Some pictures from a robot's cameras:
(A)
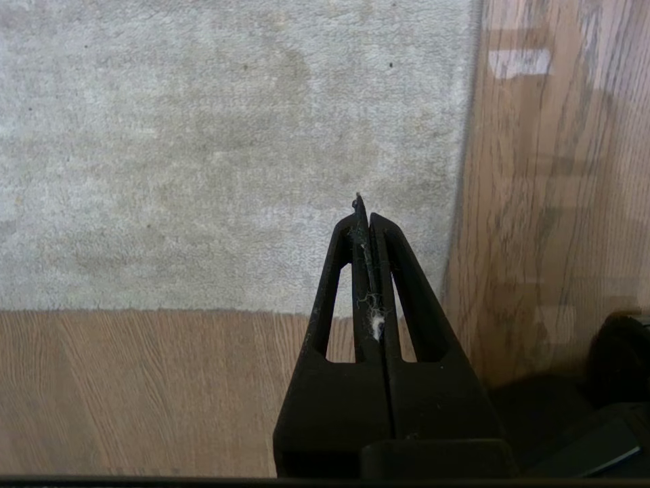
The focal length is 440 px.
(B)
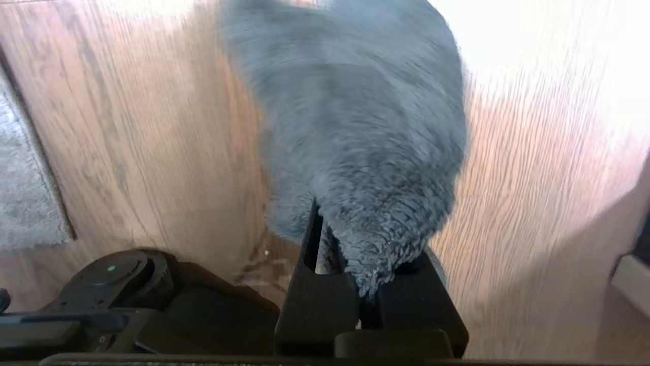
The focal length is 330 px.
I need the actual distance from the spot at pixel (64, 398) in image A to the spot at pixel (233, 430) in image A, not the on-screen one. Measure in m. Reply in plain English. About 0.239m.
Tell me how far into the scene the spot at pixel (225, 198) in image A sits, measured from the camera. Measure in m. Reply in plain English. About 0.475m.
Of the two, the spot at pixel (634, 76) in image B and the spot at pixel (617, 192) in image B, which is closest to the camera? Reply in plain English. The spot at pixel (634, 76) in image B is in front.
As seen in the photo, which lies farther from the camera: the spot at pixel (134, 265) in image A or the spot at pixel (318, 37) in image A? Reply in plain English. The more distant is the spot at pixel (134, 265) in image A.
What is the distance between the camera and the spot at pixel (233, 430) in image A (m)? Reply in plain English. Roughly 0.620m.
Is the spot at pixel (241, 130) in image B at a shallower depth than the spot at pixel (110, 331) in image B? No.
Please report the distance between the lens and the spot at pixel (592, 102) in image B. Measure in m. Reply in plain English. I'd say 0.434m.
